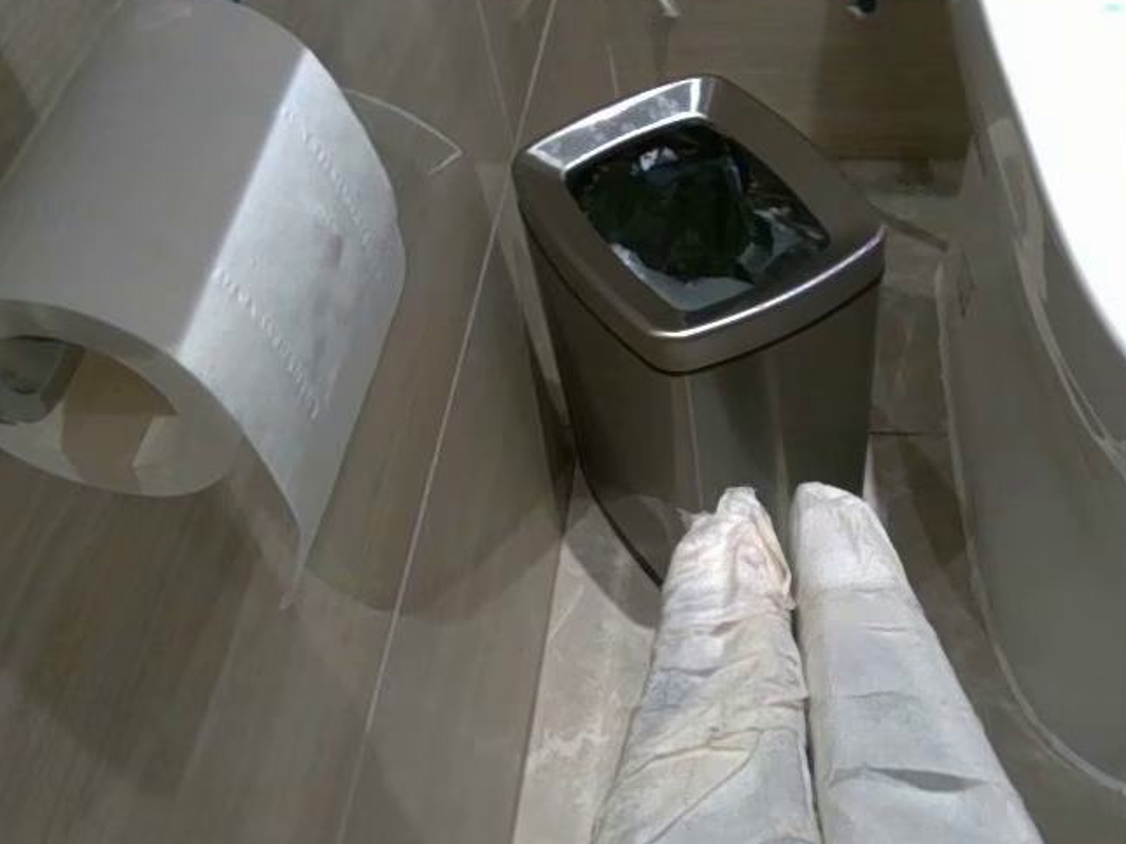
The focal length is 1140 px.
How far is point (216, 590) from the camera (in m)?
0.420
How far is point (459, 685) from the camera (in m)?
0.690
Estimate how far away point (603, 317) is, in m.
0.692
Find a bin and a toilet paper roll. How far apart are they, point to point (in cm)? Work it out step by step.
Bin: at (706, 233), depth ≈ 75.6 cm
Toilet paper roll: at (184, 247), depth ≈ 23.8 cm
Offset across the image ≈ 20.5 cm
Depth offset = 75.6 - 23.8 = 51.8 cm
Total distance = √(offset across the image² + depth offset²) = √(20.5² + 51.8²) = 55.7 cm
